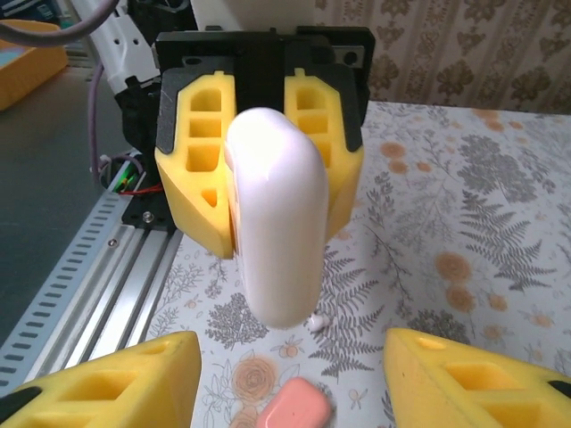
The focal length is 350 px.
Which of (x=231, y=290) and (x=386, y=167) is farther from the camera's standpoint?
(x=386, y=167)

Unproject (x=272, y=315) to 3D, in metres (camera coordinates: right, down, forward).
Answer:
(-0.004, 0.028, 0.095)

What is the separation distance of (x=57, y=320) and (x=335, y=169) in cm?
36.6

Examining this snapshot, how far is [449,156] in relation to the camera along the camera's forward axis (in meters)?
0.54

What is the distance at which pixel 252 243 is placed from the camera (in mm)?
81

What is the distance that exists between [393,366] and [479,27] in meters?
0.70

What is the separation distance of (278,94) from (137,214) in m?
0.34

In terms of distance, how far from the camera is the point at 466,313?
0.36m

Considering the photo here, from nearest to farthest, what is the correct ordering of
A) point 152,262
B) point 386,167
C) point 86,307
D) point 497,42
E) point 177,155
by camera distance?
point 177,155 → point 86,307 → point 152,262 → point 386,167 → point 497,42

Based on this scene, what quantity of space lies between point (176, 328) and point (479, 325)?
1.008 ft

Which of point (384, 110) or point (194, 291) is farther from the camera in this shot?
point (384, 110)

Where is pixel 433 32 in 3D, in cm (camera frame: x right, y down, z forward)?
(25.8, -32.2, 61.4)

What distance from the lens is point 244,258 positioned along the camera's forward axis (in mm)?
88

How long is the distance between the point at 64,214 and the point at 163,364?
45.7cm

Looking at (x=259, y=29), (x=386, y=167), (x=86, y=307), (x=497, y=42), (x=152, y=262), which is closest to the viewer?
(x=259, y=29)

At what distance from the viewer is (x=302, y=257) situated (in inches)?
3.26

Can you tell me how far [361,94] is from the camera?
0.531 ft

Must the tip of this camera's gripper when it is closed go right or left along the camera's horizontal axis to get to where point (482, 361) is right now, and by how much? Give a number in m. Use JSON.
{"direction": "right", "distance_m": 0.039}

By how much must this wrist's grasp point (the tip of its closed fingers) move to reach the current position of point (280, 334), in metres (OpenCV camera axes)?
(-0.009, 0.084, 0.250)

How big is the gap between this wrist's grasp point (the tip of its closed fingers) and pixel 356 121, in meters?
0.07

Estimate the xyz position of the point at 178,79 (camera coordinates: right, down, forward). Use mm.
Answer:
(-39, -48, 125)

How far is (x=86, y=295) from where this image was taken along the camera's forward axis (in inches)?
14.51

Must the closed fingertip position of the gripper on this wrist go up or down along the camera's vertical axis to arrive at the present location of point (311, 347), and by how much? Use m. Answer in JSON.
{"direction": "down", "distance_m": 0.094}

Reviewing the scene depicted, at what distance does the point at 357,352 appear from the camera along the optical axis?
33.3 cm

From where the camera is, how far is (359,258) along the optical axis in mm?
406

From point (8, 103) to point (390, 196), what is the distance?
66.2 cm

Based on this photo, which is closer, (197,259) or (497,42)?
(197,259)
